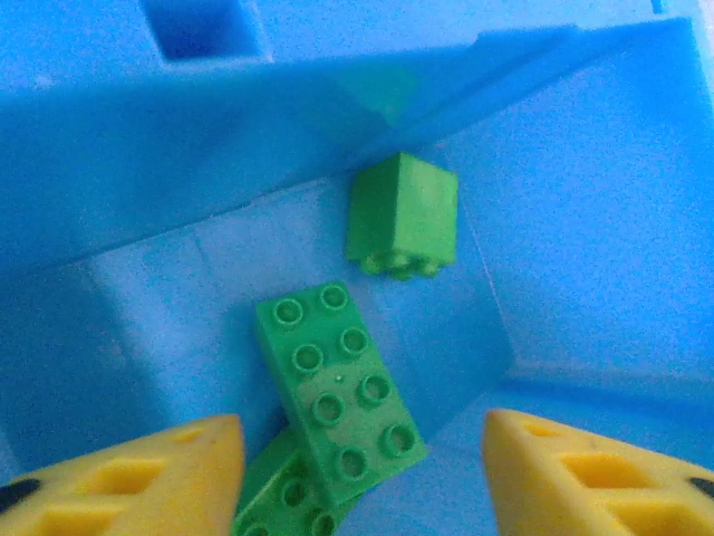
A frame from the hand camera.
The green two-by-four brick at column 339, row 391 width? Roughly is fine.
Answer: 37 millimetres.
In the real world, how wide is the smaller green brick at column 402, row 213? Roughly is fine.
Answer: 44 millimetres.
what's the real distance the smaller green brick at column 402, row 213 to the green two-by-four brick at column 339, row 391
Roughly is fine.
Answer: 68 millimetres.
